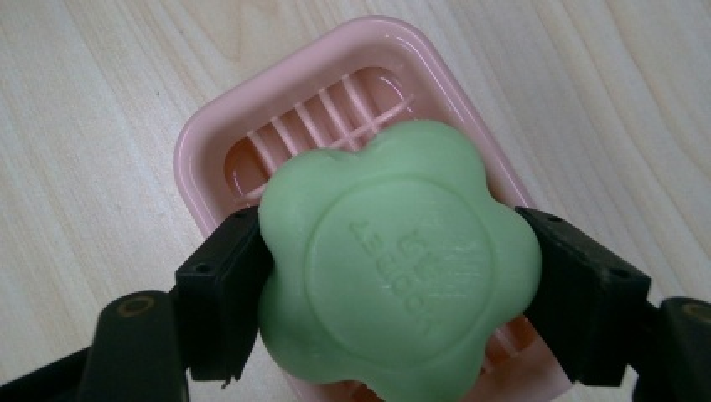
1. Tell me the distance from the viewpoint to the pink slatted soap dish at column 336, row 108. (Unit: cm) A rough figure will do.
Estimated at 12 centimetres.
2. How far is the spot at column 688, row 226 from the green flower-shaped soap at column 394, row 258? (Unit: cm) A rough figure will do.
Estimated: 13 centimetres.
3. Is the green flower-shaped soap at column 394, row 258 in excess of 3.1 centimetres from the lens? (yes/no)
Yes
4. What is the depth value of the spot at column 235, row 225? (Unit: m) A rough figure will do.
Its depth is about 0.08 metres.
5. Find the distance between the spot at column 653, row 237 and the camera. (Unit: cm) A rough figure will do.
I'd say 13 centimetres.
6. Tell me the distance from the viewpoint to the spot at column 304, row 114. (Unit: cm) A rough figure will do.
Looks like 11 centimetres.
